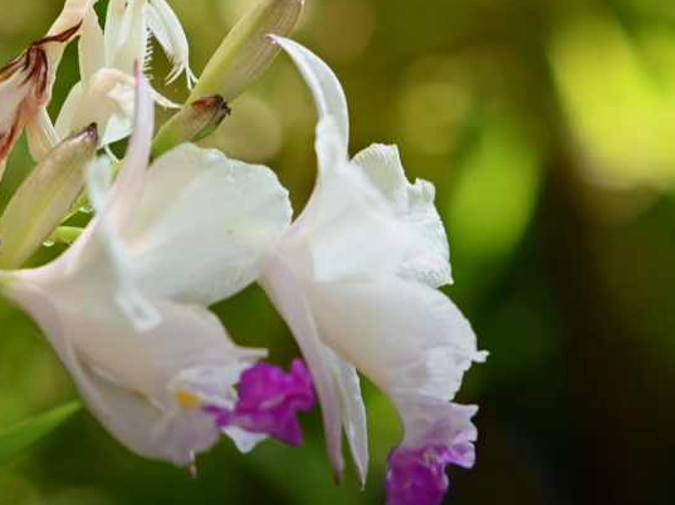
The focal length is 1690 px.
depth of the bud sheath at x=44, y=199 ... 221 millimetres
